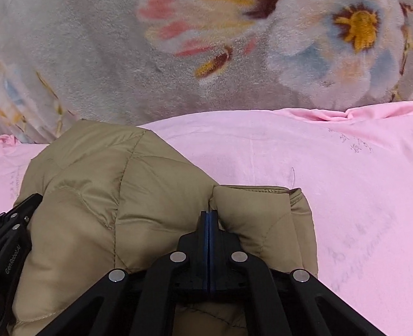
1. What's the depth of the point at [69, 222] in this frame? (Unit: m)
0.085 m
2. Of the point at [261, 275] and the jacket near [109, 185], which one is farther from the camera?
the jacket near [109, 185]
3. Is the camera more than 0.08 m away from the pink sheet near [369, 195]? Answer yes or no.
yes
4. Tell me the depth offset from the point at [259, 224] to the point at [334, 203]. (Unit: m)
0.044 m
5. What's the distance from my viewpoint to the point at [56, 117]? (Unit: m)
0.284 m
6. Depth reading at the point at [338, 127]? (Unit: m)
0.204 m
